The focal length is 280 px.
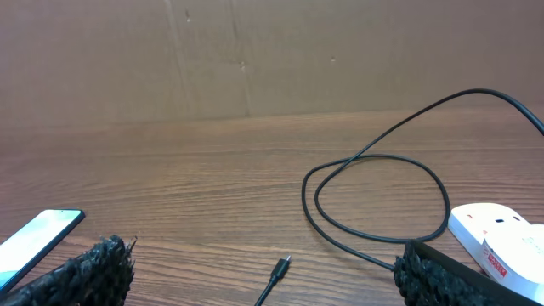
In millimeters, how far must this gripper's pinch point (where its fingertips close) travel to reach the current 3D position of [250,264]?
222

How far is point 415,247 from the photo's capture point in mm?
88

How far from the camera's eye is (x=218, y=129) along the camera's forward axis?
2.007 feet

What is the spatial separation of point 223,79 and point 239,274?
451 millimetres

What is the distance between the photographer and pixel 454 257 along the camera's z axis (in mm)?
276

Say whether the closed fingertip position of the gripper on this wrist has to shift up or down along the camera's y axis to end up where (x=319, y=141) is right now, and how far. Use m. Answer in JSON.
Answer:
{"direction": "up", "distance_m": 0.054}

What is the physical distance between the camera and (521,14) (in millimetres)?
475

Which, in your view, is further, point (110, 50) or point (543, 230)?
point (110, 50)

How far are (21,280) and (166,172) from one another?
0.228m

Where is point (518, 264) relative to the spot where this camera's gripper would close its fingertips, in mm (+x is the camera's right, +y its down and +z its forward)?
(194, 53, 119)

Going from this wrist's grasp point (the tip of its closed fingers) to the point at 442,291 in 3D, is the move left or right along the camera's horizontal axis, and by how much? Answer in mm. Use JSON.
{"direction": "right", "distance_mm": 47}

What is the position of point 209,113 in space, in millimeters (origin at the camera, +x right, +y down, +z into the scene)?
(-146, -93, 670)

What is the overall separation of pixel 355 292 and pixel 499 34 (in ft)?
1.756

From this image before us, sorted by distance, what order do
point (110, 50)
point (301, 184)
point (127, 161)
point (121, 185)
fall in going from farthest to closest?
point (110, 50)
point (127, 161)
point (121, 185)
point (301, 184)

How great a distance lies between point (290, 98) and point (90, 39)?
48.0 centimetres

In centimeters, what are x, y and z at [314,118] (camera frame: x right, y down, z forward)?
(9.8, -7.2, 59.8)

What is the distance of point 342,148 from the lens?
480 mm

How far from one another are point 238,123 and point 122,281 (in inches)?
21.63

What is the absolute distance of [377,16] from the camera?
1.683ft

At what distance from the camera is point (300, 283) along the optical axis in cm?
27.1

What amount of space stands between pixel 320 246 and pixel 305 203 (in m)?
0.072

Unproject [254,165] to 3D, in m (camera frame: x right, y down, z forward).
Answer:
(-0.025, 0.023, 0.469)

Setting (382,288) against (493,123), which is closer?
(382,288)

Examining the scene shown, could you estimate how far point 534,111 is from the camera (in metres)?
0.512

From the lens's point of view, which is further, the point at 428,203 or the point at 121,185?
the point at 121,185

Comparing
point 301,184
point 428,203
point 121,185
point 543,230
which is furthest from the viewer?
point 121,185

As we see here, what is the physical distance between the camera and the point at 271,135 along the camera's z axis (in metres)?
0.555
